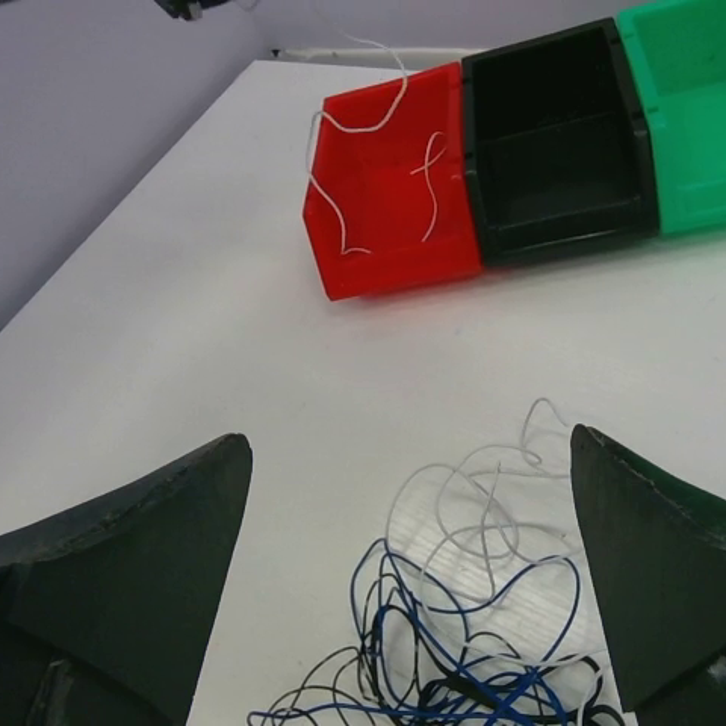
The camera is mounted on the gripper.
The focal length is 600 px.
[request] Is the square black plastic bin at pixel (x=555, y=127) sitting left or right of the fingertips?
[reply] Hmm, right.
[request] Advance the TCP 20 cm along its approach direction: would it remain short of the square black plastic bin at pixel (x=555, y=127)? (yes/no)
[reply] yes
